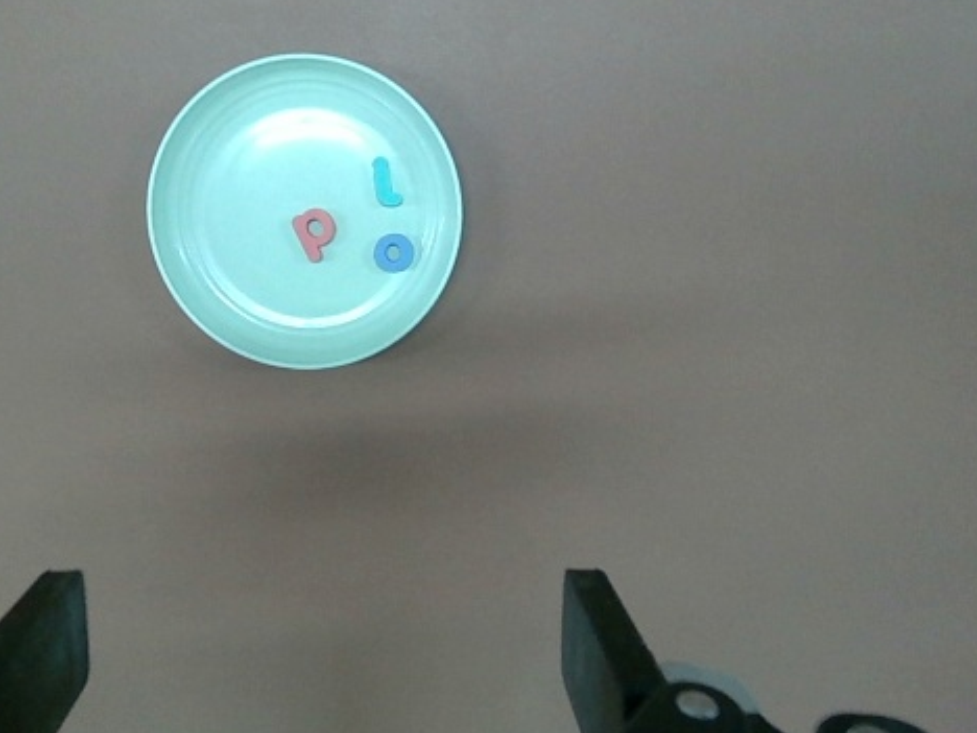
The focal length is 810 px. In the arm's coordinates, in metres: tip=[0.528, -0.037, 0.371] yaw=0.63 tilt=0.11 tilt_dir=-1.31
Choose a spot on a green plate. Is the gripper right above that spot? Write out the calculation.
Green plate: pixel (303, 209)
Going straight down, the gripper lands at: (383, 272)
Error right in the image ~ -0.051 m
Error up in the image ~ 0.042 m
Image right, in the arm's axes = (cos(yaw), sin(yaw)) = (cos(0.63), sin(0.63)) = (0.808, 0.589)
Image up, in the arm's axes = (-sin(yaw), cos(yaw)) = (-0.589, 0.808)
Move = error right * image right + error up * image up = -0.051 * (0.808, 0.589) + 0.042 * (-0.589, 0.808) = (-0.066, 0.004) m
Target = tip + move = (0.528, -0.037) + (-0.066, 0.004) = (0.462, -0.033) m
Distance to move = sqrt((-0.066)**2 + 0.004**2) = 0.066 m
Lined up (within 0.02 m)? 0.066 >= 0.02, so no
